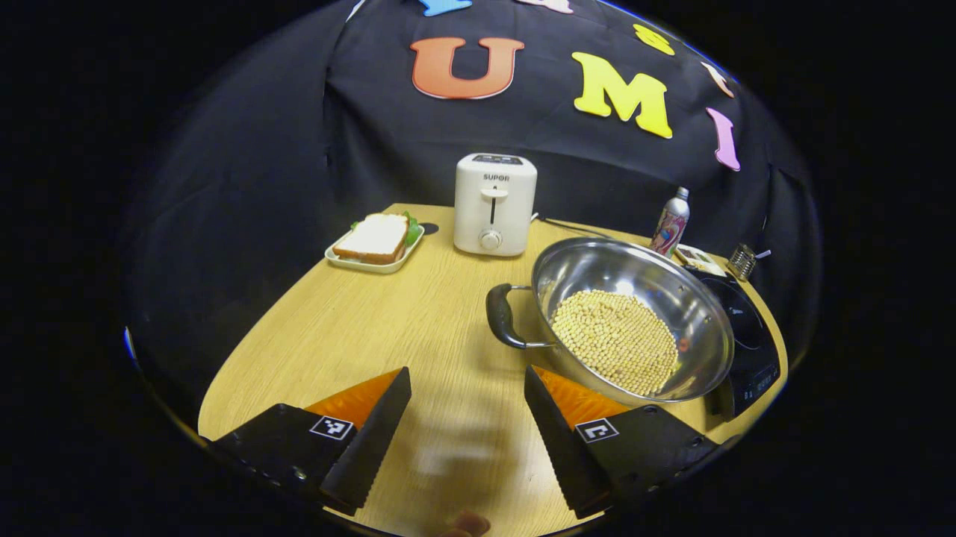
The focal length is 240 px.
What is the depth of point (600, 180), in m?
0.549
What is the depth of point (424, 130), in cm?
49.2
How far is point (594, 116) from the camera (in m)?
0.448
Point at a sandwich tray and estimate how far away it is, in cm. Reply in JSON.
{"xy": [383, 269], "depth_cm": 31.0}
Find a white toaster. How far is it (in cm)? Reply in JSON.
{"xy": [496, 177], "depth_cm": 28.9}
